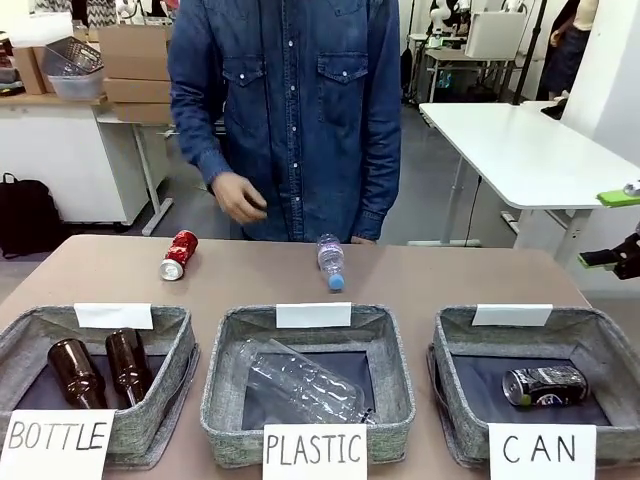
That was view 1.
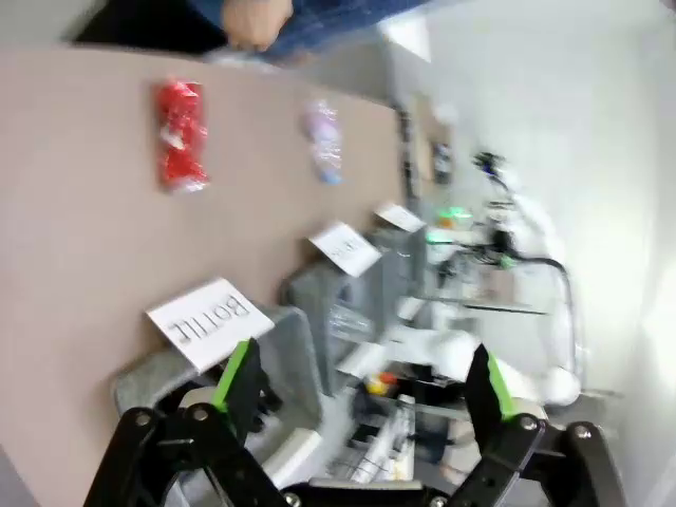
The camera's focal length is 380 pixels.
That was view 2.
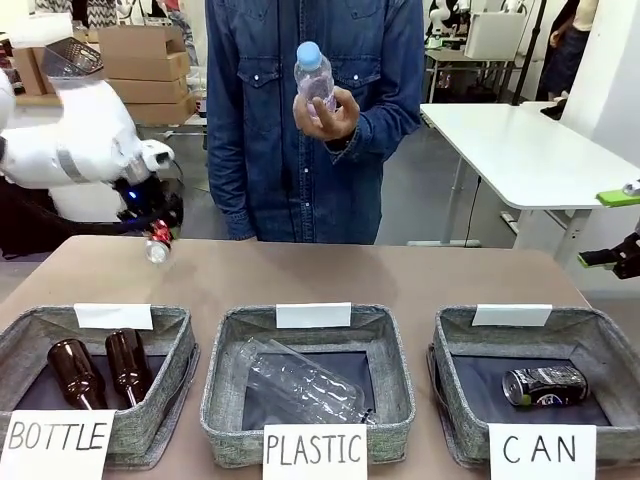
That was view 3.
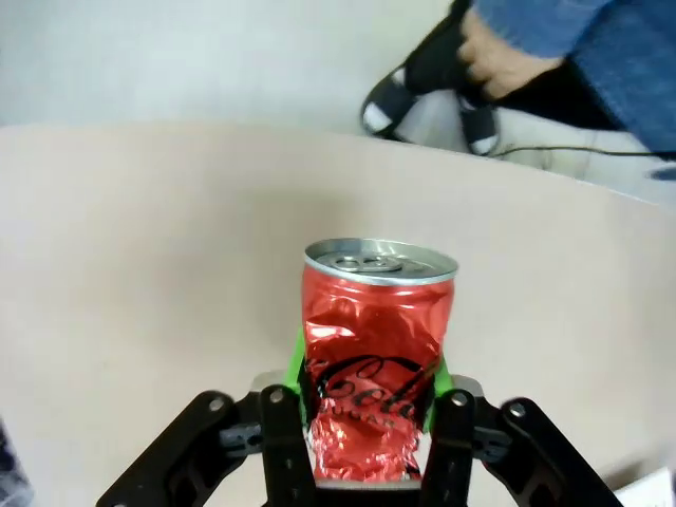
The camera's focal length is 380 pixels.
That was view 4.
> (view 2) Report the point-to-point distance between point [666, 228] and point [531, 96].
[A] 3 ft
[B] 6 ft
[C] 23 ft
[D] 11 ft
[B] 6 ft
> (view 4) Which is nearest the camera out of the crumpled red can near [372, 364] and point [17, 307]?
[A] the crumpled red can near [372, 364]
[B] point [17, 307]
[A] the crumpled red can near [372, 364]
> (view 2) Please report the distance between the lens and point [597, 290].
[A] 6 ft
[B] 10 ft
[B] 10 ft
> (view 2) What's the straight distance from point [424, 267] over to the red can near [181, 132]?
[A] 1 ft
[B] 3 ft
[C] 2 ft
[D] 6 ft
[B] 3 ft
